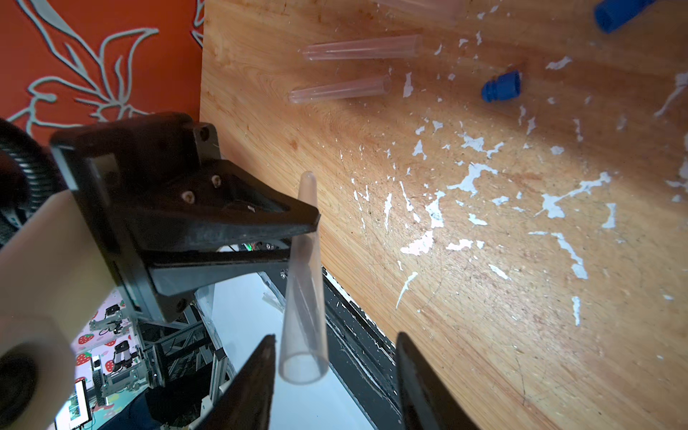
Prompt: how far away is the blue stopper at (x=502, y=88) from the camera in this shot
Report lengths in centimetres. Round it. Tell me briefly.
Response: Looks like 16 centimetres.

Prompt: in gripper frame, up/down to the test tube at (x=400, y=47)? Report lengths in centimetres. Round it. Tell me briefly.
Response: The test tube at (x=400, y=47) is 11 centimetres up.

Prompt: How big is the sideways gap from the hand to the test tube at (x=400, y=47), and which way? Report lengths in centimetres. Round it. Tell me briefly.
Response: Should be 6 centimetres right.

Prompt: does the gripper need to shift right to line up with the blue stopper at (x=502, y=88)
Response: Yes

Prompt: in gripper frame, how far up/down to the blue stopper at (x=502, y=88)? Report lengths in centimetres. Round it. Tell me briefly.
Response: Shift 8 centimetres up.

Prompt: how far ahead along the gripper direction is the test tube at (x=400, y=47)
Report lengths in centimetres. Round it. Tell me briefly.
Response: 19 centimetres forward.

